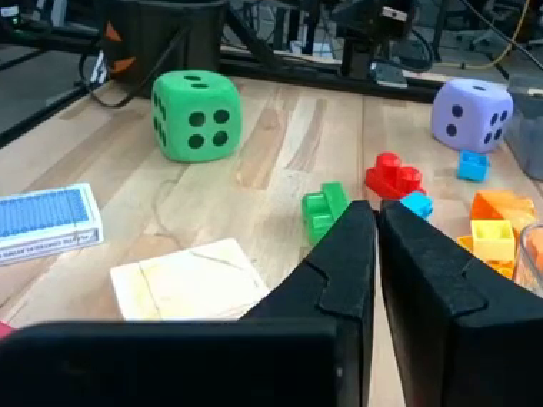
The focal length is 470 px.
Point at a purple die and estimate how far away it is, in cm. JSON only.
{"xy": [472, 107], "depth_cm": 59.7}
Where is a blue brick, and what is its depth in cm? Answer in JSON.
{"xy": [475, 162], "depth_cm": 55.2}
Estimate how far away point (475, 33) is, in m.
4.048
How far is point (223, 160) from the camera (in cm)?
51.5
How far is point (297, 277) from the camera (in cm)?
6.9
